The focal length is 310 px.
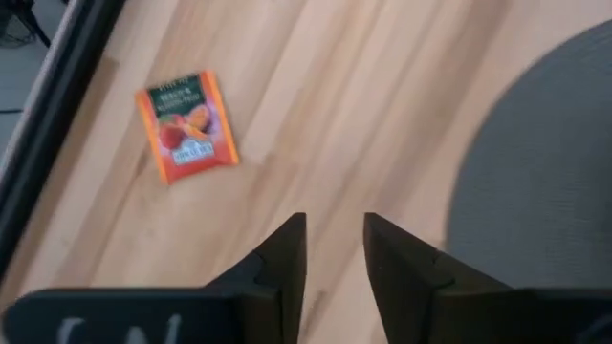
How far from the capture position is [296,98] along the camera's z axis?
243 millimetres

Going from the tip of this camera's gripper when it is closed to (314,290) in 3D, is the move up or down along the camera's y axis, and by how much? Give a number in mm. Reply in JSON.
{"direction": "down", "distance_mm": 73}

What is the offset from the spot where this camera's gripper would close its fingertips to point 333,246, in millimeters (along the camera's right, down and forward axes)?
(10, 38, 137)

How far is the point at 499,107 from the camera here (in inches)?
9.30

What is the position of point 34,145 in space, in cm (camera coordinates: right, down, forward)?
(-21.1, -2.2, 23.6)

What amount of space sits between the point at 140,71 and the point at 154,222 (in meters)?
0.122

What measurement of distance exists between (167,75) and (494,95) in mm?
257

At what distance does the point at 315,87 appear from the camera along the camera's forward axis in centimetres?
24.2

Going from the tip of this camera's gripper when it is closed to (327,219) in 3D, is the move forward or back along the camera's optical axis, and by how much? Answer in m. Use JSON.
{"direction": "forward", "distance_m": 0.136}

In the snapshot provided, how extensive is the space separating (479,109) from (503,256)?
0.383 feet

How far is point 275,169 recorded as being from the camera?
24.6 cm

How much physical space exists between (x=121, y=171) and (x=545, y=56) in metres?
0.344

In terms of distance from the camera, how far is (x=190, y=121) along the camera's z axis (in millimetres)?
241

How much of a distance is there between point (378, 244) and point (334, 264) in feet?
0.546

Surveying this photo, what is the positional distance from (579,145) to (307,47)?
224mm

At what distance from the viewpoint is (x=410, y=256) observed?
0.072 meters

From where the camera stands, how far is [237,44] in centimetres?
24.3

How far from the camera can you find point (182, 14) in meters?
0.243

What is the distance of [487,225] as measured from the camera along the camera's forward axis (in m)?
0.240

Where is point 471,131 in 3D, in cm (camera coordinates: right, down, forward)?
(12.7, -3.4, 24.0)

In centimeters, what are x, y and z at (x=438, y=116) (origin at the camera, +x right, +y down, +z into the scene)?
(10.1, -4.6, 24.0)

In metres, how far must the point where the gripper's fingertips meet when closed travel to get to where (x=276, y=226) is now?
0.144
